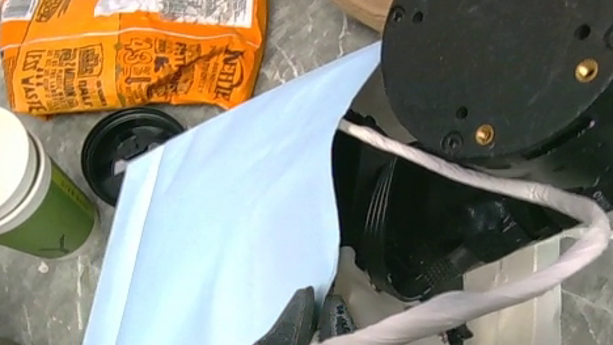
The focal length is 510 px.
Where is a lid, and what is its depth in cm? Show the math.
Position in the image: (126, 134)
Endpoints: (88, 182), (156, 110)
Size in pixels = √((156 − 88)² + (182 − 110)²) = 99 px
Actual size ≈ 8.5 cm
Depth = focal length × actual size / size in pixels = 510 × 8.5 / 99 = 43.8 cm
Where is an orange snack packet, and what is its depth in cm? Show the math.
Position in the image: (105, 42)
Endpoints: (2, 51), (264, 33)
Size in pixels = √((264 − 2)² + (51 − 33)²) = 263 px
Actual size ≈ 24.7 cm
Depth = focal length × actual size / size in pixels = 510 × 24.7 / 263 = 47.9 cm
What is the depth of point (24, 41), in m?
0.48
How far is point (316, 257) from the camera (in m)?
0.15
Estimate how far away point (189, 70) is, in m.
0.47
